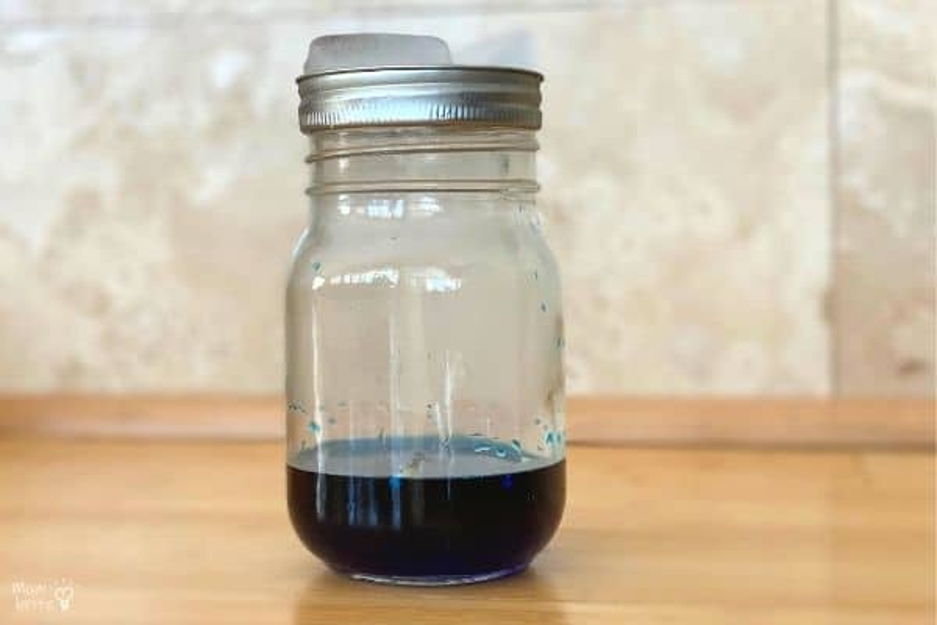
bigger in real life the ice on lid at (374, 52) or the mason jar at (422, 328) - the mason jar
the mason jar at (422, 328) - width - 8.0 cm
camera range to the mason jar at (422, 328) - 62.0 cm
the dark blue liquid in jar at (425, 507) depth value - 58.6 cm
